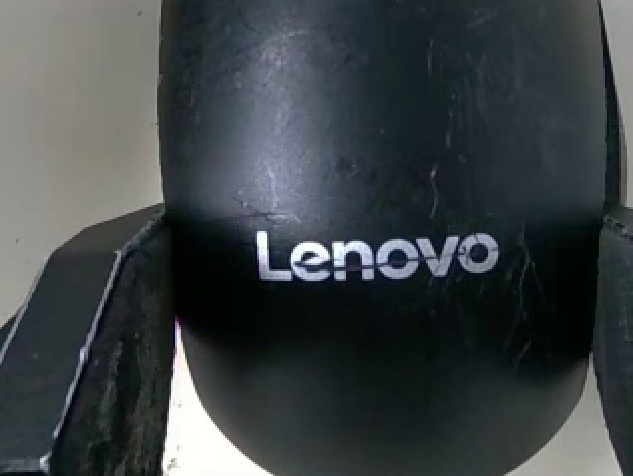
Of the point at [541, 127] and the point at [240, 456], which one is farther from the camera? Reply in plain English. It's the point at [240, 456].
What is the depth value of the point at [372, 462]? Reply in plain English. Somewhere near 3.5 inches.
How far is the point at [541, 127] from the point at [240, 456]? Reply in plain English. Estimated: 2.5 inches.
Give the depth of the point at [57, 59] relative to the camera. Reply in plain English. It's 5.0 inches away.
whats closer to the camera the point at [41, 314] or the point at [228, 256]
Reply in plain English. It's the point at [41, 314].
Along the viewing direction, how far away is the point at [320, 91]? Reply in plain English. Somewhere near 3.3 inches.
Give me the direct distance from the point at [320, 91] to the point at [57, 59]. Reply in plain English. Best guess: 2.4 inches.
